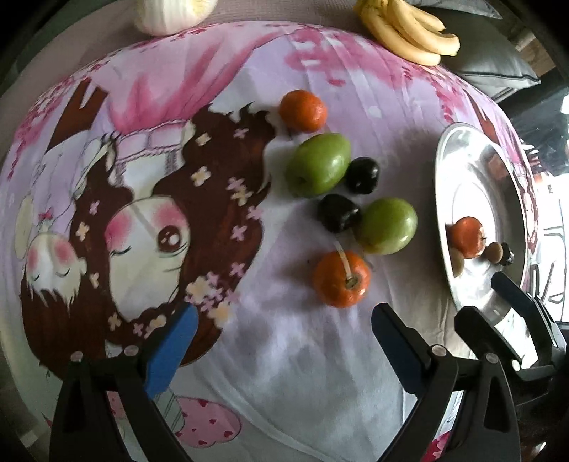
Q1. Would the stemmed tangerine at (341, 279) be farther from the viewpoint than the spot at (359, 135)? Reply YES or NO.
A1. NO

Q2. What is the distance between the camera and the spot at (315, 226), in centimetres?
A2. approximately 17.7cm

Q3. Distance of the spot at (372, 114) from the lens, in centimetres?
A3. approximately 19.5cm

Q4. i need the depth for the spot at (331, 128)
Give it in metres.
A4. approximately 0.183m

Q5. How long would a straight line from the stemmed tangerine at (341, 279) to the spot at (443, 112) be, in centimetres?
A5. approximately 31.6cm

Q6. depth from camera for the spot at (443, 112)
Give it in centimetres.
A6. approximately 22.2cm

